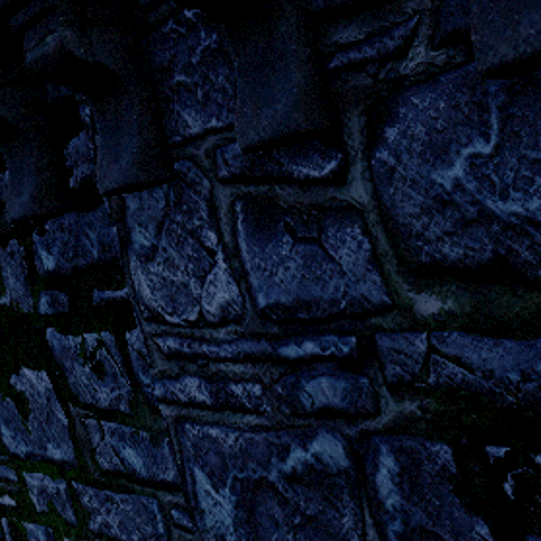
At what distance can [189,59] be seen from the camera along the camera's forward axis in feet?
8.73

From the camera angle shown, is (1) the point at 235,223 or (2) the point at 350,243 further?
(1) the point at 235,223

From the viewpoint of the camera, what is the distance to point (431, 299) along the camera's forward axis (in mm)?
2102

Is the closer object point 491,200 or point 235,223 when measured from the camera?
point 491,200

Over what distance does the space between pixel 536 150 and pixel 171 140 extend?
1732 mm

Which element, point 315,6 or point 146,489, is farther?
point 146,489

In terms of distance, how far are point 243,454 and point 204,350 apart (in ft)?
1.71

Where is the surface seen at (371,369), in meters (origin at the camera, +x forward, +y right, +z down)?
(2.40, 0.39, 0.37)

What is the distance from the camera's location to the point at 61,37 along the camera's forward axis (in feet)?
8.62

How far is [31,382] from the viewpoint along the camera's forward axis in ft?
15.3

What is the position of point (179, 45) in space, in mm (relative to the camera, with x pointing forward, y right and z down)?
(2682, -381, -971)

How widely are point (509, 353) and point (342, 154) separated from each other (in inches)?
35.4

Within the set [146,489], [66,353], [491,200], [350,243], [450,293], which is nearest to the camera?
[491,200]

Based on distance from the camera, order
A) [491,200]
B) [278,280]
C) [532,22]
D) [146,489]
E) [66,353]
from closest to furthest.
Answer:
[532,22] → [491,200] → [278,280] → [146,489] → [66,353]

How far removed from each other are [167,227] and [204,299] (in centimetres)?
39

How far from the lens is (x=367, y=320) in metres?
2.34

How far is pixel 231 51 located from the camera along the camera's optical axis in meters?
2.28

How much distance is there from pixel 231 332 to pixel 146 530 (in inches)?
66.6

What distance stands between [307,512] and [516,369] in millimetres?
1360

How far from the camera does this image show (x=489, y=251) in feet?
6.18

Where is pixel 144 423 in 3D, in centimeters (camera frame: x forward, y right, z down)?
(373, -64, 81)

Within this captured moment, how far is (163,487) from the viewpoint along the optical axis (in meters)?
3.76

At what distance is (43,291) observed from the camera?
13.8 feet
